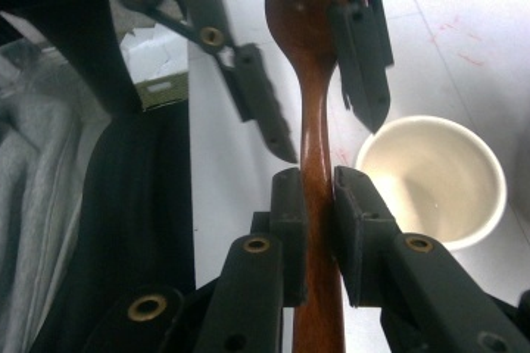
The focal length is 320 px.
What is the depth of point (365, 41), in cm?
8.3
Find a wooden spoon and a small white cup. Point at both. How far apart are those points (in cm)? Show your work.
Wooden spoon: pixel (295, 16), depth ≈ 9.9 cm
Small white cup: pixel (429, 163), depth ≈ 17.4 cm
Offset across the image ≈ 8.6 cm
Depth offset = 17.4 − 9.9 = 7.5 cm
Distance = √(offset across the image² + depth offset²) = √(8.6² + 7.5²) = 11.4 cm
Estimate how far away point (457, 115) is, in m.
0.225
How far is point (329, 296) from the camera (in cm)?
8.4
